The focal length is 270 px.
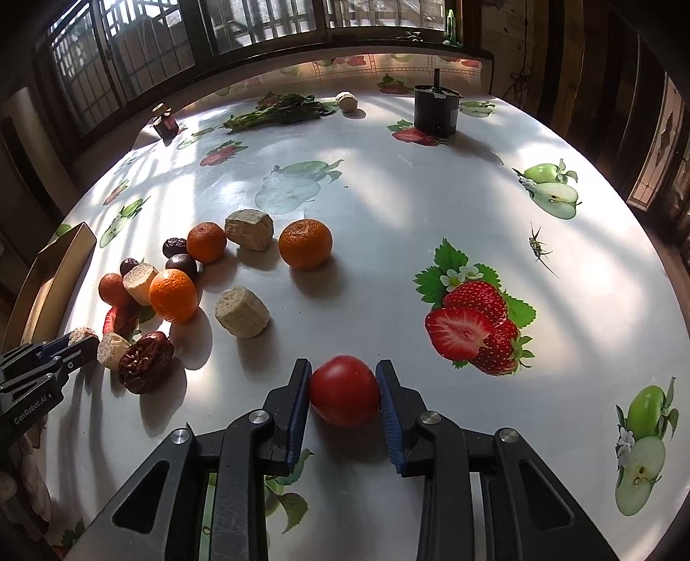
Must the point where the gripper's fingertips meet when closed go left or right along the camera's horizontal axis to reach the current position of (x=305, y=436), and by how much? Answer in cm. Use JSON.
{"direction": "left", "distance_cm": 1.8}

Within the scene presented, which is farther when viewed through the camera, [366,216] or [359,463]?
[366,216]

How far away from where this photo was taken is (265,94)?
46.0cm

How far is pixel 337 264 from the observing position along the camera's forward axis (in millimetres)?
170

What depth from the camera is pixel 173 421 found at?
121mm

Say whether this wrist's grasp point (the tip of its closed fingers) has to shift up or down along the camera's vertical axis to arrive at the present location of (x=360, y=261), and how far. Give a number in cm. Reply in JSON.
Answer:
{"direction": "up", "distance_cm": 6.0}

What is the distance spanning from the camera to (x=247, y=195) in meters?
0.23

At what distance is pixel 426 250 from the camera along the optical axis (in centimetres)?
16.8

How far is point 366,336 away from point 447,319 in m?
0.05

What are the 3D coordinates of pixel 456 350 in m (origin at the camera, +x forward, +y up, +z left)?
(0.129, -0.028, -0.061)

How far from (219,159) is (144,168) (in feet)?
0.80

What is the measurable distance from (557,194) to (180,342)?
13.91 inches

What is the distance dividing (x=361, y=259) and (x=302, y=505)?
14.7cm

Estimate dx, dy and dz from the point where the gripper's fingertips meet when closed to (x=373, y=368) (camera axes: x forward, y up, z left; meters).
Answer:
(0.001, 0.001, -0.015)

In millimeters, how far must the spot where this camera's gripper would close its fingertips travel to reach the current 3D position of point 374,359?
17

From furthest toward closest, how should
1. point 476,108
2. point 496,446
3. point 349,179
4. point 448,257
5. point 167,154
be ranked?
1. point 167,154
2. point 476,108
3. point 349,179
4. point 448,257
5. point 496,446

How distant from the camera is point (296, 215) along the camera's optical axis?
0.20m

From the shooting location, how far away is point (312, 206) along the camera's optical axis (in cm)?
20.6

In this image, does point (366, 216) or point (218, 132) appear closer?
point (366, 216)

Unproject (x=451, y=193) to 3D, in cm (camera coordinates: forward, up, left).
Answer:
(20.2, 9.1, -9.5)

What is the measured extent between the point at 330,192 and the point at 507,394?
20.0 centimetres

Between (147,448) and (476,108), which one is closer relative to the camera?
(147,448)

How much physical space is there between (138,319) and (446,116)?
1.263 ft

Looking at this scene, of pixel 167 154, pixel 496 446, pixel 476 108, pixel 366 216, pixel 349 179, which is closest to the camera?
pixel 496 446

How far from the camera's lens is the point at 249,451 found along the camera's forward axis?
62 mm

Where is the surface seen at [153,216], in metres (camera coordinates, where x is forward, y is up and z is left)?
(0.244, 0.097, 0.221)

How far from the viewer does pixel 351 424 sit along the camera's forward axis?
0.10 m
